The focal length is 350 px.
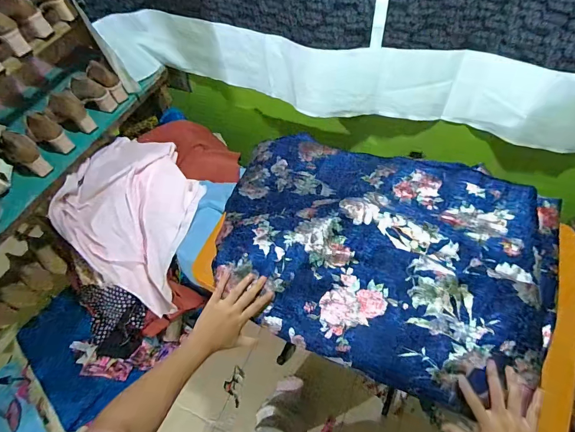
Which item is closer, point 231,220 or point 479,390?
point 479,390

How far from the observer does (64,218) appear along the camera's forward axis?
3.716 ft

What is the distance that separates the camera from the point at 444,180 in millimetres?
784

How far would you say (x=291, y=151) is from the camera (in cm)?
91.7

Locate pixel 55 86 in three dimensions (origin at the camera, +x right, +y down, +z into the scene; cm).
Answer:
(-89.6, -50.1, 133.8)

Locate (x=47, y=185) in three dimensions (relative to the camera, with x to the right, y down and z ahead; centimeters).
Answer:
(-74.0, -9.4, 106.7)

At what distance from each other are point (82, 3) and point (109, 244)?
0.725 m

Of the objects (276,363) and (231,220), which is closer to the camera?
(231,220)

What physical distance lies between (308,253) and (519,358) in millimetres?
368

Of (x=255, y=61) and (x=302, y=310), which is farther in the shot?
(x=255, y=61)

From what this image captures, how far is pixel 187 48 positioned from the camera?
1.278 meters

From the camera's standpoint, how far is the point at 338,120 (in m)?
1.319

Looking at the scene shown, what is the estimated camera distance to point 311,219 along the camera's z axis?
68.6 centimetres

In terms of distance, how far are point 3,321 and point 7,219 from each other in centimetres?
49.5

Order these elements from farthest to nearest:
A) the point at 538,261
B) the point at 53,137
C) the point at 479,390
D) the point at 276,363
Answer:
the point at 276,363
the point at 53,137
the point at 538,261
the point at 479,390

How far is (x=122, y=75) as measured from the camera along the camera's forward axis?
3.917 ft

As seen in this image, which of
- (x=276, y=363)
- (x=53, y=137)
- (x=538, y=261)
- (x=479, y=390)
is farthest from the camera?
(x=276, y=363)

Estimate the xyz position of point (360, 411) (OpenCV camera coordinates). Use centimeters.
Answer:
(24.8, 66.3, 116.9)

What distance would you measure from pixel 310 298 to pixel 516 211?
44.9cm

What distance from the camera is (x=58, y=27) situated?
102.1 cm

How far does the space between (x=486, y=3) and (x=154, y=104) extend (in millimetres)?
1115

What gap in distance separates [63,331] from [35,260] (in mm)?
305

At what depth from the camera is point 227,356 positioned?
128.8 cm
